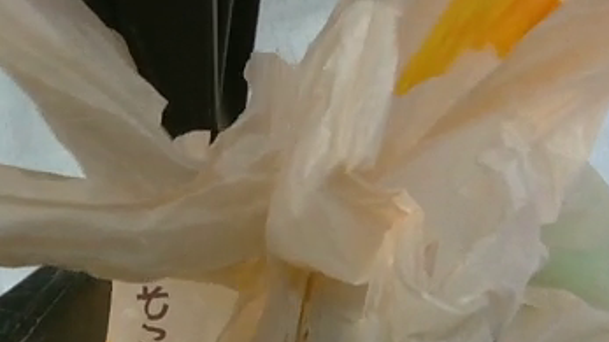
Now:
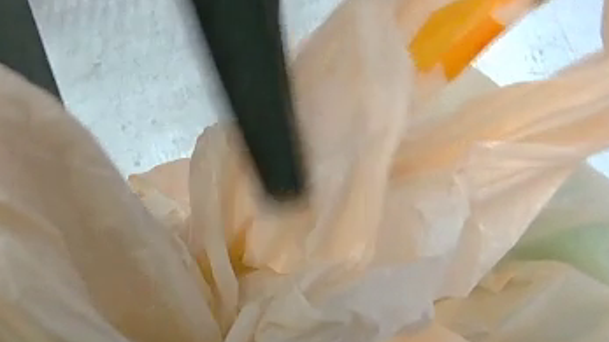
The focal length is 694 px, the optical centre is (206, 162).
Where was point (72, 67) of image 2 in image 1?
hidden
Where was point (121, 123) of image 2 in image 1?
hidden
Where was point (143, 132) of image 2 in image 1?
hidden
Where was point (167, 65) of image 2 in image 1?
hidden
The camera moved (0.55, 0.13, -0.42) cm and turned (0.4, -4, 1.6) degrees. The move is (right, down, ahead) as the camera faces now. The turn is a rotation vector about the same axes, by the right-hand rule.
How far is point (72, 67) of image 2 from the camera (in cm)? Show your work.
Same point in image 1: hidden, so can't triangulate
Depth by eye: about 42.7 cm
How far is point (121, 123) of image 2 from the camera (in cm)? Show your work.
Same point in image 1: hidden, so can't triangulate
Depth by eye: about 40.6 cm
